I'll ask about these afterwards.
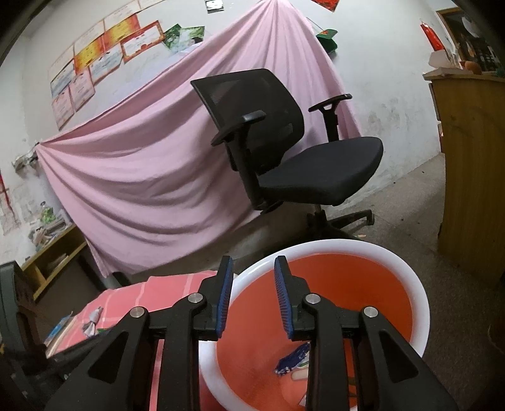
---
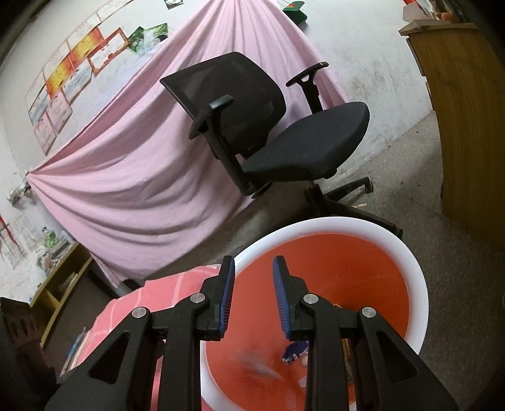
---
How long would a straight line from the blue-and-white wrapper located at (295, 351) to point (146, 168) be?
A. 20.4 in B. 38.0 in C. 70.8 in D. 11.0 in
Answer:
B. 38.0 in
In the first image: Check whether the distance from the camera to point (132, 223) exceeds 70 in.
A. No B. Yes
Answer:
A. No
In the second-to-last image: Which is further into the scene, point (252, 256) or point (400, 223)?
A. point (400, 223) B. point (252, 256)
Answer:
B. point (252, 256)
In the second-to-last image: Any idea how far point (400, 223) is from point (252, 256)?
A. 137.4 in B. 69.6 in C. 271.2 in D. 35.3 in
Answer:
D. 35.3 in
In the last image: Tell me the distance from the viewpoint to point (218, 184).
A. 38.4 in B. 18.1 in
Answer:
A. 38.4 in
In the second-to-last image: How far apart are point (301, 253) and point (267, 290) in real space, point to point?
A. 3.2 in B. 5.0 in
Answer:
A. 3.2 in
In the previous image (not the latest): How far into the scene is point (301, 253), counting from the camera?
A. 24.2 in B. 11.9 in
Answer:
B. 11.9 in
